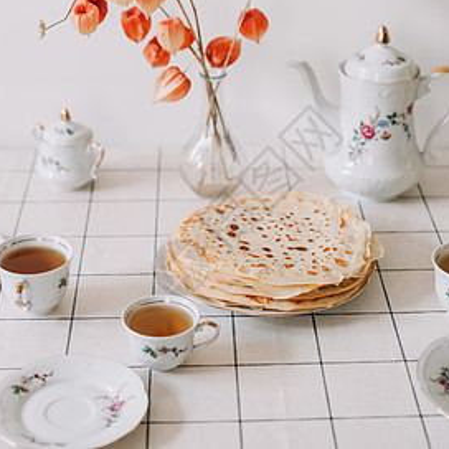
How far does the camera sit from the stack of crepes?
[1] 4.8 feet [2] 3.0 feet
-> 1
How far does the camera sit from the spot at pixel <415, 370>?
[1] 4.4 feet [2] 2.5 feet [3] 8.0 feet [4] 14.4 feet
-> 1
How far does the camera sit from the porcelain teapot at <378, 119>?
[1] 2.6 feet [2] 5.2 feet
-> 2
How far does the camera sit from the glass vase?
[1] 9.2 feet [2] 3.1 feet [3] 15.8 feet [4] 5.3 feet
-> 4
How far does the camera sit from the teapot lid at <380, 61>?
[1] 22.9 feet [2] 10.8 feet [3] 2.4 feet [4] 5.1 feet
-> 4
